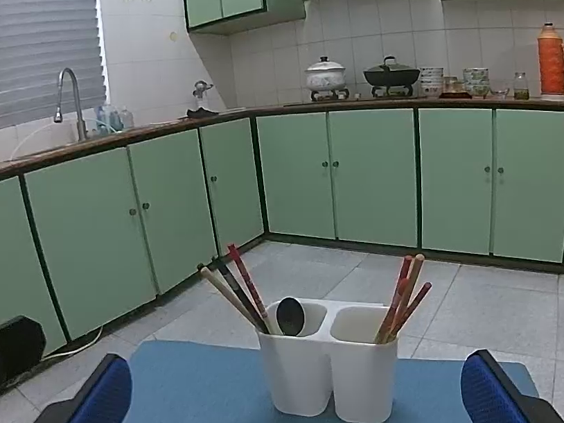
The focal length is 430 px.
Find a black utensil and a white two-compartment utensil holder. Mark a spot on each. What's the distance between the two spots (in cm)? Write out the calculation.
Black utensil: at (289, 312), depth ≈ 48.2 cm
White two-compartment utensil holder: at (332, 352), depth ≈ 41.8 cm
Offset across the image ≈ 5.3 cm
Depth offset = 48.2 − 41.8 = 6.4 cm
Straight-line distance = √(offset across the image² + depth offset²) = √(5.3² + 6.4²) = 8.3 cm
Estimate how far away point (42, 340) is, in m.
0.128
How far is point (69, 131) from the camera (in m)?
1.888
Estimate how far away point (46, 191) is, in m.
1.363
